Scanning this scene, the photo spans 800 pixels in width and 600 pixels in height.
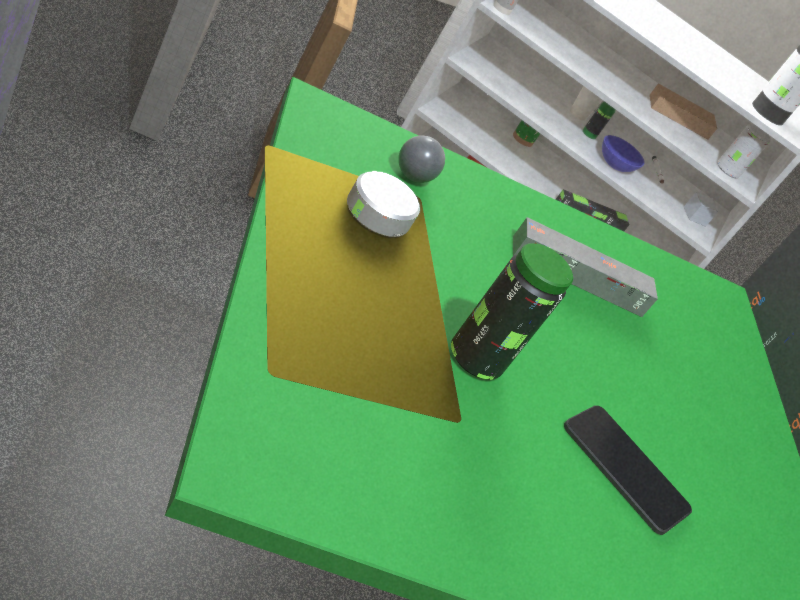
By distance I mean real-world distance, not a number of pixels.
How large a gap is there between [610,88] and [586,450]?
1.618 meters

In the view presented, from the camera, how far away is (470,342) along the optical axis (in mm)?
1114

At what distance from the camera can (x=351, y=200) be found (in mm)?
1238

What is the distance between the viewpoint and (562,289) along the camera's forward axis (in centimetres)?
105.7

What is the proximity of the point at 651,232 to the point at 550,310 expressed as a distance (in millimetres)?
1899

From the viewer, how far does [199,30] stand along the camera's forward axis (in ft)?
8.237

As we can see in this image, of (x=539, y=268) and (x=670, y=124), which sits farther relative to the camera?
(x=670, y=124)

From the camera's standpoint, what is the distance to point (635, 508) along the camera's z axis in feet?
3.615

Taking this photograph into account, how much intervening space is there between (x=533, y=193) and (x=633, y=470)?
0.494 metres

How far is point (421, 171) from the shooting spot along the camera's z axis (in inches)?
52.18

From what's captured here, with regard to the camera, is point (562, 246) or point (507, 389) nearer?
point (507, 389)

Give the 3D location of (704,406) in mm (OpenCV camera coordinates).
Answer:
(383, 134, 1309)

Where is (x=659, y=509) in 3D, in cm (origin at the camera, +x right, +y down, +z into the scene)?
(27.7, 22.4, 111.1)

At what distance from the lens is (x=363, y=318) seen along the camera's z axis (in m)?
1.117

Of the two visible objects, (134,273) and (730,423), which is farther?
(134,273)

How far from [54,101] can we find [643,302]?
1.813 meters

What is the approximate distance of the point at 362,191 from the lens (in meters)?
1.224
